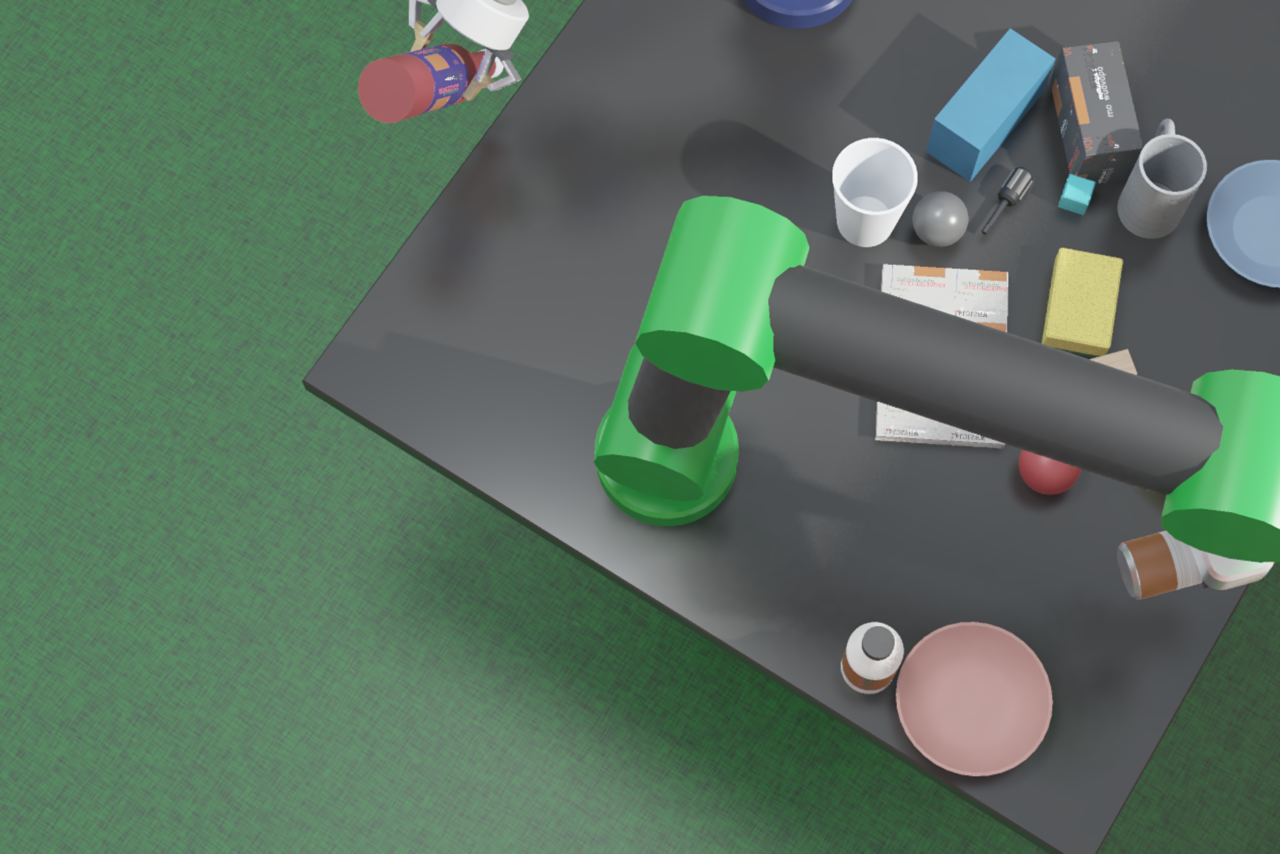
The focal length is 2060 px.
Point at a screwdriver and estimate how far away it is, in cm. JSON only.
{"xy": [1010, 193], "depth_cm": 213.3}
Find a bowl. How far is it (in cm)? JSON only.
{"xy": [974, 699], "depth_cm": 198.0}
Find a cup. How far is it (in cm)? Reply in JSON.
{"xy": [872, 189], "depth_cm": 214.0}
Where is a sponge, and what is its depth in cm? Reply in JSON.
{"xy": [1082, 303], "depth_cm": 208.0}
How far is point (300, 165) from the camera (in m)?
3.023
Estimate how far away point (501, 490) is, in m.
2.059
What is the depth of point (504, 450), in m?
2.073
